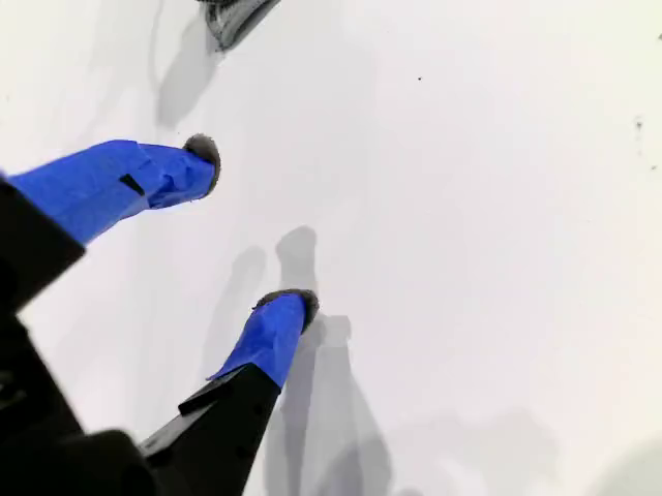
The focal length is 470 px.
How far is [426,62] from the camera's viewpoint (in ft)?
0.46

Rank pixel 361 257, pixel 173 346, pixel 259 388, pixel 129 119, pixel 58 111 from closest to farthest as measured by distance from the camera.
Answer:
1. pixel 259 388
2. pixel 361 257
3. pixel 173 346
4. pixel 129 119
5. pixel 58 111

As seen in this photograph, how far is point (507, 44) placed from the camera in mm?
123

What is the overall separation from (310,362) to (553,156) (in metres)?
0.09

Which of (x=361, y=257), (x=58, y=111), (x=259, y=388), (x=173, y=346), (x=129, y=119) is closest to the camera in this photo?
(x=259, y=388)

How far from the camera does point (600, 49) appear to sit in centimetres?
10.7

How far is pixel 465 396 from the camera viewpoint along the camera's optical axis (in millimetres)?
114

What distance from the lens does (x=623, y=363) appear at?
0.308ft

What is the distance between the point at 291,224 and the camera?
165mm

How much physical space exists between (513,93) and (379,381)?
0.276 ft

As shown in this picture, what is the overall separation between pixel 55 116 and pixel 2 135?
0.444 feet

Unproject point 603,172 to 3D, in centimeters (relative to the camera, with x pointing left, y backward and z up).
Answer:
(-5.8, -10.2, 1.6)

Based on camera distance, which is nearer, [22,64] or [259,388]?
[259,388]

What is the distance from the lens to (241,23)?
0.20 metres

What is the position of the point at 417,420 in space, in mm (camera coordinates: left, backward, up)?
(-21, -121, -45)

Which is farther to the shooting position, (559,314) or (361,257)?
(361,257)

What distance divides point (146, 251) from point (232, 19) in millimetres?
115

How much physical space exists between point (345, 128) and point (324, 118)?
1.2cm

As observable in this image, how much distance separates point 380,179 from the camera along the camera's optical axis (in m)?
0.14

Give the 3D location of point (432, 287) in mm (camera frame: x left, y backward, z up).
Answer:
(-26, -124, -11)

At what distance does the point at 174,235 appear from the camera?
8.49 inches

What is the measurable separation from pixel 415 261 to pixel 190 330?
10.9 centimetres
